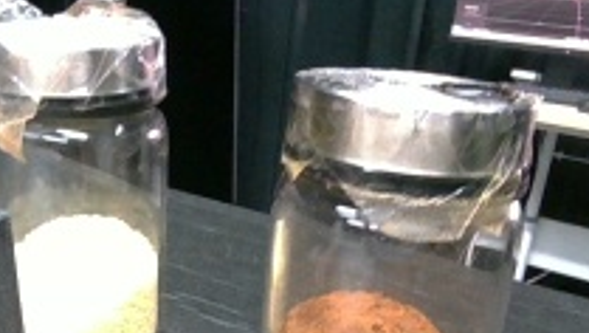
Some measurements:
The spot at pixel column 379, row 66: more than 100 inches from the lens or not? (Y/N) N
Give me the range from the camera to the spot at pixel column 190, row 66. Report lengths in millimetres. 1439 millimetres
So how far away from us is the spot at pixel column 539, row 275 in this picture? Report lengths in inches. 73 inches
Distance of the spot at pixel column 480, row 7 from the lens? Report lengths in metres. 1.68 metres
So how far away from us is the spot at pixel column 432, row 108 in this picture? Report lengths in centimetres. 12 centimetres
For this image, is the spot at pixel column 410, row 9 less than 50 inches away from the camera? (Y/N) N
